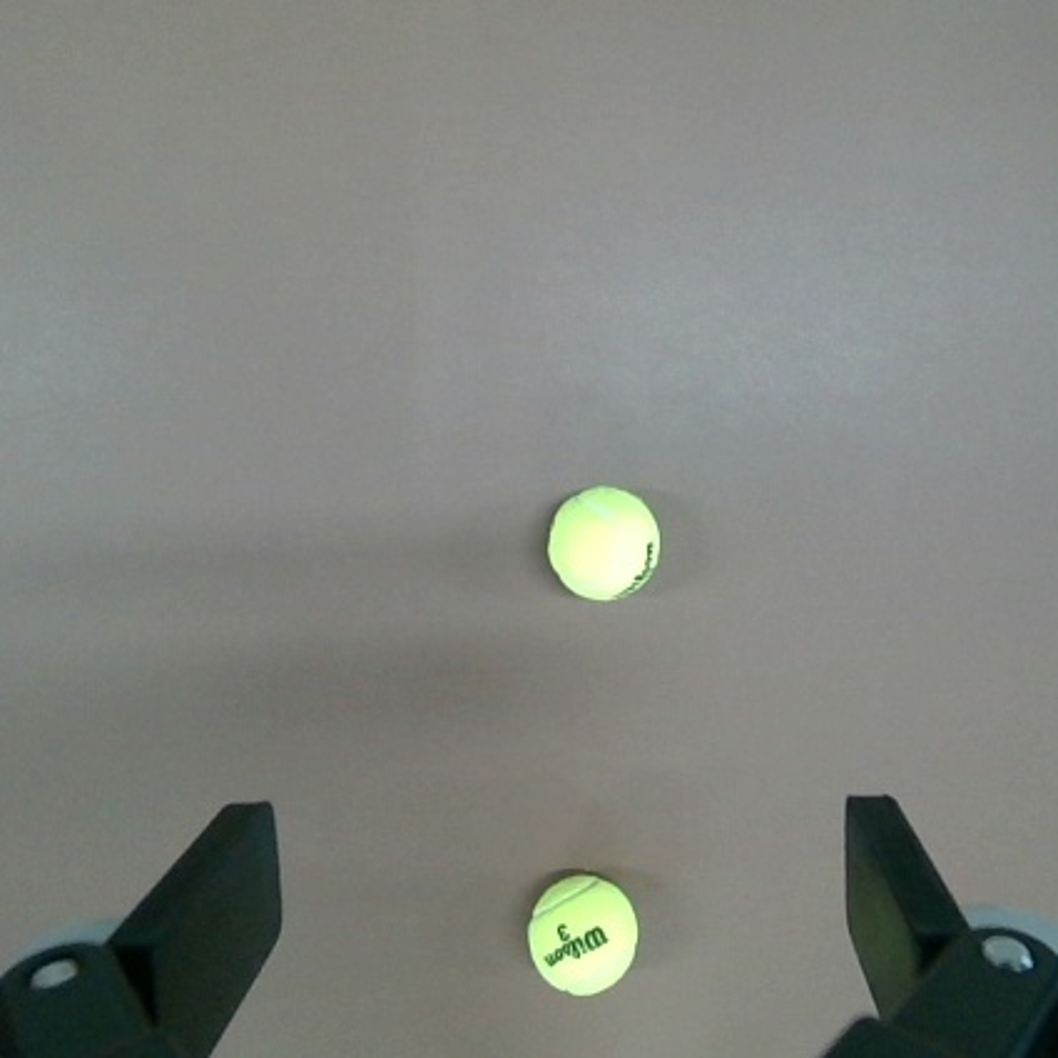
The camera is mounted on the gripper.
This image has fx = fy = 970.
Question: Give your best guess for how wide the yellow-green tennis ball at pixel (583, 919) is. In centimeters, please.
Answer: 7 cm

